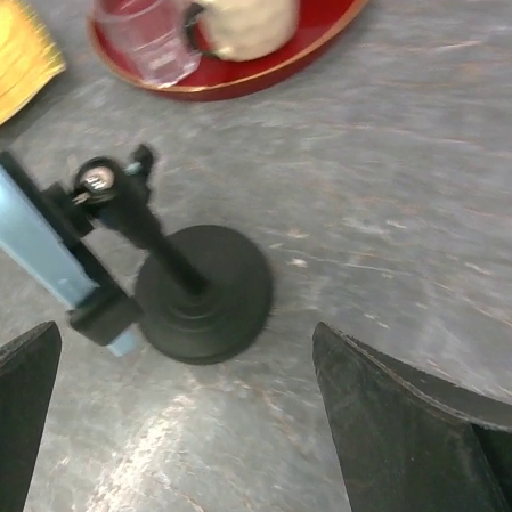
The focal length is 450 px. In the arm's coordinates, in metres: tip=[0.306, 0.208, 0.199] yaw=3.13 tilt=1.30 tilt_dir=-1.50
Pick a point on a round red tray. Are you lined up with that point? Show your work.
Round red tray: at (218, 79)
Where the gripper would land if lowered straight down: (261, 404)
Offset right in the picture ≈ -0.018 m
Offset up in the picture ≈ 0.300 m
Picture right, in the arm's axes = (cos(yaw), sin(yaw)) = (cos(3.13), sin(3.13)) = (-1.000, 0.012)
Picture up, in the arm's axes = (-sin(yaw), cos(yaw)) = (-0.012, -1.000)
Move = offset right × picture right + offset up × picture up = -0.018 × (-1.000, 0.012) + 0.300 × (-0.012, -1.000) = (0.014, -0.300) m
Goal = tip + move = (0.306, 0.208) + (0.014, -0.300) = (0.320, -0.092) m
Distance to move = √(0.014² + (-0.300)²) = 0.300 m
Lined up (within 0.02 m)? 0.300 ≥ 0.02, so no
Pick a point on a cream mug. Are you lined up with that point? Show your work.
Cream mug: at (243, 27)
Where the gripper would land if lowered straight down: (261, 404)
Offset right in the picture ≈ 0.013 m, after correcting for the viewing angle (in raw pixels, the point is left of the landing spot)
Offset up in the picture ≈ 0.306 m
Picture right, in the arm's axes = (cos(yaw), sin(yaw)) = (cos(3.13), sin(3.13)) = (-1.000, 0.012)
Picture up, in the arm's axes = (-sin(yaw), cos(yaw)) = (-0.012, -1.000)
Move = offset right × picture right + offset up × picture up = 0.013 × (-1.000, 0.012) + 0.306 × (-0.012, -1.000) = (-0.017, -0.306) m
Goal = tip + move = (0.306, 0.208) + (-0.017, -0.306) = (0.289, -0.098) m
Distance to move = √((-0.017)² + (-0.306)²) = 0.306 m
Lined up (within 0.02 m)? 0.306 ≥ 0.02, so no
